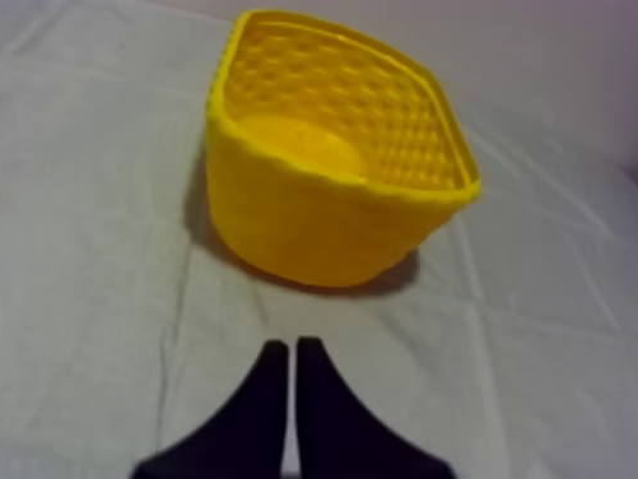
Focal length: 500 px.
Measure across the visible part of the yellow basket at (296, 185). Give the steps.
Physical size ≈ 15.0 cm
Opposite edges: (207, 116), (466, 203)
Size in pixels = √((466 - 207)² + (203 - 116)²) = 273 px
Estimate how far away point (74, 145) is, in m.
0.340
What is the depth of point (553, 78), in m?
0.618
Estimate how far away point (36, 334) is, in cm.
23.8
